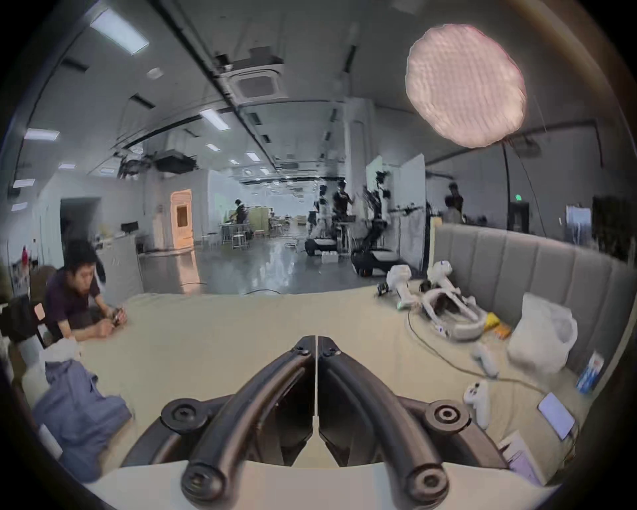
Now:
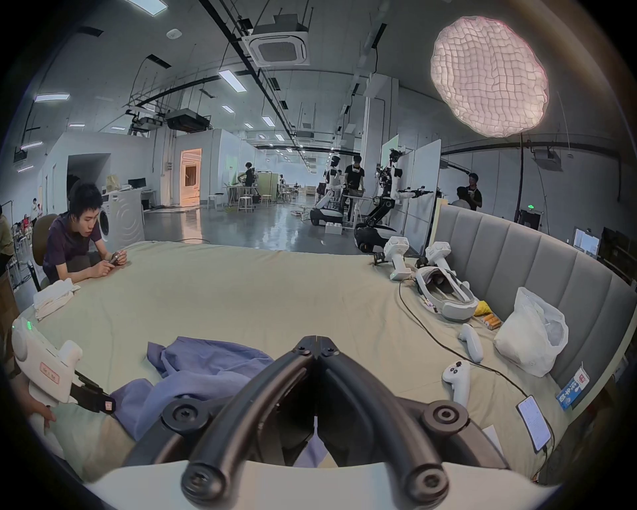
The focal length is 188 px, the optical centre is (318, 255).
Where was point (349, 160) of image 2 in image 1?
[334, 185]
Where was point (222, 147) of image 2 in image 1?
[210, 186]
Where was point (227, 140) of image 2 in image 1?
[214, 179]
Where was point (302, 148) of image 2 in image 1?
[288, 180]
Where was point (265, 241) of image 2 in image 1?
[262, 277]
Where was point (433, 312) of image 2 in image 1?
[445, 336]
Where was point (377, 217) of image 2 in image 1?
[371, 241]
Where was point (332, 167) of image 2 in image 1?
[321, 197]
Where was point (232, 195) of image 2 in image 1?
[225, 233]
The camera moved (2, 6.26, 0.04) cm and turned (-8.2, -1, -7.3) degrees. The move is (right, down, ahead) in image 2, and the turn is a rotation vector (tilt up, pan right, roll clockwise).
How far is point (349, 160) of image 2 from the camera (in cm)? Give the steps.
Match in image 1: (334, 185)
Lens distortion: too large to triangulate
Depth ≈ 619.7 cm
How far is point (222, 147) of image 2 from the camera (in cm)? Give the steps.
Match in image 1: (210, 186)
Lens distortion: too large to triangulate
Depth ≈ 543.9 cm
